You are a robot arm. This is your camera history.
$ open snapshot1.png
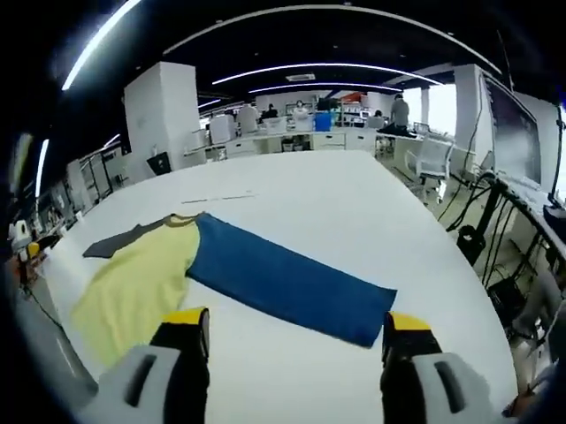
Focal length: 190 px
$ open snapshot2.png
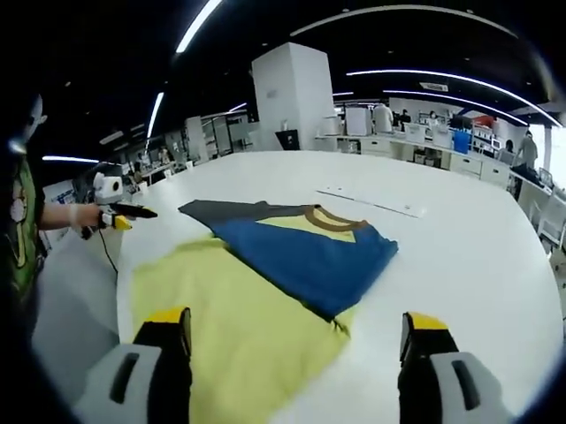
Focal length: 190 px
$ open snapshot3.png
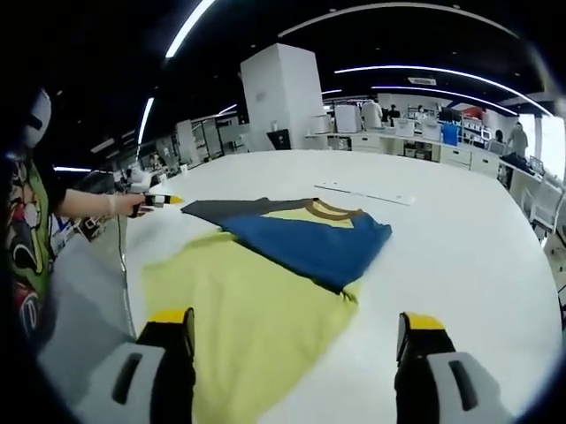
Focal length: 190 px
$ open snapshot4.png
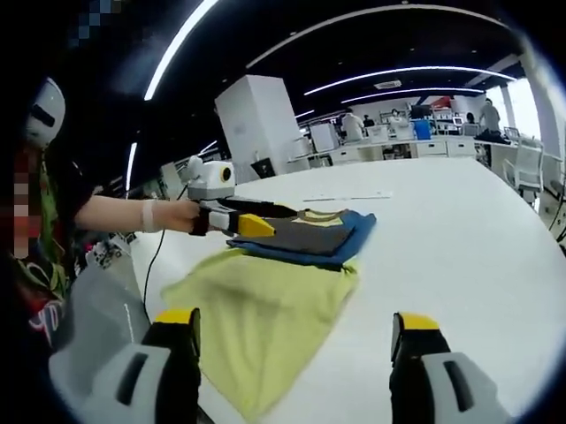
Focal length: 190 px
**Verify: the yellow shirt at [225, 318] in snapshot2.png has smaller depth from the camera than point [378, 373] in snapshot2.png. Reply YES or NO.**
NO

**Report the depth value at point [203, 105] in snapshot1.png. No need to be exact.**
489 cm

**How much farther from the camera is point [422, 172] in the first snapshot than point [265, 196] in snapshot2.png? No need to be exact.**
118 cm

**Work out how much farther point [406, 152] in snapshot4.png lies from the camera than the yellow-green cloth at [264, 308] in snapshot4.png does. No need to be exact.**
361 cm

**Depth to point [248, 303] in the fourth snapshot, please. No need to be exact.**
25 cm

